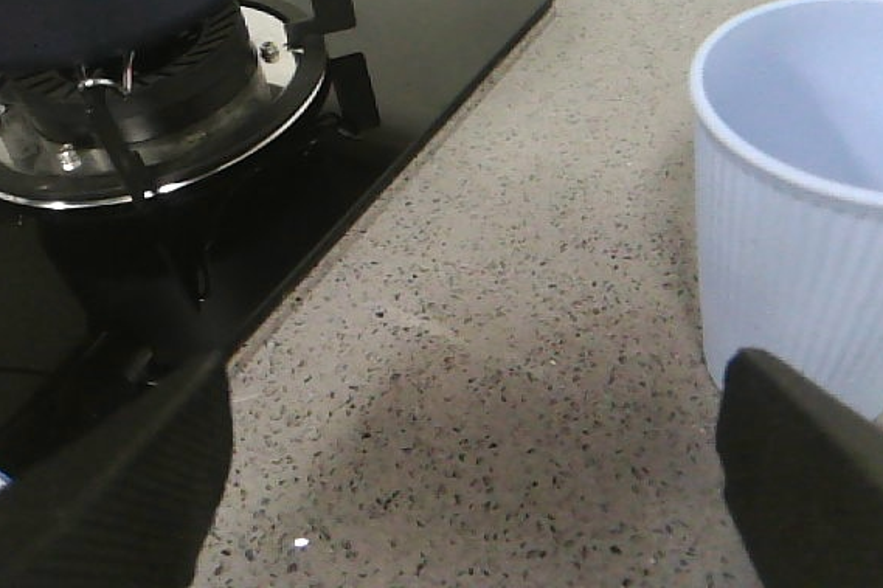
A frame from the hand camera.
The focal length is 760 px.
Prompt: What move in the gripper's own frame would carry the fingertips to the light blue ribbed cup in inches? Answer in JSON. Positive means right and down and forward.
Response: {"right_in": 3.8, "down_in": -0.9, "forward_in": 4.2}

